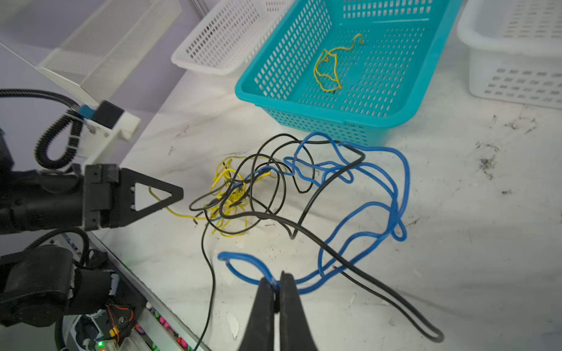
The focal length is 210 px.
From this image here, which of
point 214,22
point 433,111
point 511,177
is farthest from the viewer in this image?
point 214,22

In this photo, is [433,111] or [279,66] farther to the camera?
[279,66]

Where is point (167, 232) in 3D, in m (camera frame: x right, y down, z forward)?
(-0.219, 0.101, 0.392)

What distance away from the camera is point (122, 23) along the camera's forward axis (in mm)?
512

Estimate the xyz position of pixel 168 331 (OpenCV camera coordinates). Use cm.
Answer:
(-17.1, 22.1, 31.4)

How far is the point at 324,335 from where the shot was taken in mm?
240

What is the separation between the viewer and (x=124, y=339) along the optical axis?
32.6 cm

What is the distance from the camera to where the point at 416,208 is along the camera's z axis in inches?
10.34

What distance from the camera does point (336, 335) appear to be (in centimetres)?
23.7

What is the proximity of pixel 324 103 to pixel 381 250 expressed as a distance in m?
0.251

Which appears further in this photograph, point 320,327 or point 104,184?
point 320,327

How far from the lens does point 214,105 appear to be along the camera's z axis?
20.50 inches

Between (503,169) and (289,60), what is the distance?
0.350 m

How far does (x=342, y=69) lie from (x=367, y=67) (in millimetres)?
47

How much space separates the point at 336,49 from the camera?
432 mm

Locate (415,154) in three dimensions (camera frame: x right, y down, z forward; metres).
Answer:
(0.186, -0.028, 0.290)

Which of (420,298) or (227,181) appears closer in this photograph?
(420,298)

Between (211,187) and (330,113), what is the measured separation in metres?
0.267

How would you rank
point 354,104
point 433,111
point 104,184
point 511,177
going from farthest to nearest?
point 354,104 → point 433,111 → point 511,177 → point 104,184

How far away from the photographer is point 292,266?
284 millimetres

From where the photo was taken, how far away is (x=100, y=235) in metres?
0.459

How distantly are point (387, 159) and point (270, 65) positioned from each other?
247 mm

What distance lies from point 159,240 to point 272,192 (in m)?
0.240
